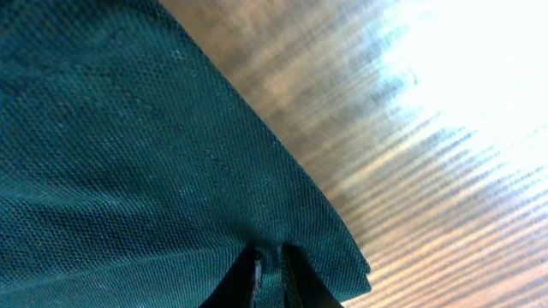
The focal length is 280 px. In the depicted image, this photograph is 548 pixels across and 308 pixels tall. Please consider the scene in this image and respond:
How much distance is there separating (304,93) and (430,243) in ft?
0.271

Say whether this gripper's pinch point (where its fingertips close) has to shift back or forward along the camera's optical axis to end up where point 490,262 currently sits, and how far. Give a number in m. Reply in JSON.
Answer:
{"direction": "forward", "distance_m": 0.024}

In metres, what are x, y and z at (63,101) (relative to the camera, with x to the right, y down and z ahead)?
(-0.047, -0.012, 0.062)

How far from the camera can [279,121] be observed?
7.1 centimetres

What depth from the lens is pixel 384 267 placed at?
11.2cm

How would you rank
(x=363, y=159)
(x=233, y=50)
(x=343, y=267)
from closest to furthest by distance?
(x=233, y=50)
(x=363, y=159)
(x=343, y=267)

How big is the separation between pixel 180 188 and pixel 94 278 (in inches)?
1.90

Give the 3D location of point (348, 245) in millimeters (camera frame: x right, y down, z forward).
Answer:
(27, 33, 97)

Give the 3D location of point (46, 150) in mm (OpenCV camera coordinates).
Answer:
(-54, -1, 66)

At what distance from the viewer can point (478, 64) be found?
0.228ft

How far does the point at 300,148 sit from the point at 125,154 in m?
0.045

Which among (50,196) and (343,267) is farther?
(343,267)

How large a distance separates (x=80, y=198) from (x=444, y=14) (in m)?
0.101

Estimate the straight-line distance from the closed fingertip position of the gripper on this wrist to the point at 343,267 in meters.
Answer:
0.029

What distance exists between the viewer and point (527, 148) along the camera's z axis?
3.41 inches

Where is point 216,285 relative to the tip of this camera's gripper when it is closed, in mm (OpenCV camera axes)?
(-20, 13, 4)

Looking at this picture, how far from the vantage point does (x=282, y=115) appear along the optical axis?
0.071m

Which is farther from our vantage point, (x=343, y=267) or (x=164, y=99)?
(x=343, y=267)

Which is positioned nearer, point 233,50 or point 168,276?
point 233,50

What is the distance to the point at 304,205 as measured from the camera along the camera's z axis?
85 mm

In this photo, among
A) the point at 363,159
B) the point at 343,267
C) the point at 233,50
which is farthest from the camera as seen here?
the point at 343,267

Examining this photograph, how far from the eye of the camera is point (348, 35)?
0.062 meters

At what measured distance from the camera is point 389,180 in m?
0.087

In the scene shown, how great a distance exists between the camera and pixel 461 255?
114 millimetres

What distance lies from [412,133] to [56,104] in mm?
90

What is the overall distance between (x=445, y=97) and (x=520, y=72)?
0.065ft

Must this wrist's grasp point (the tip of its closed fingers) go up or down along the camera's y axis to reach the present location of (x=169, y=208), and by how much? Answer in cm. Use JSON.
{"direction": "up", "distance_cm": 1.9}
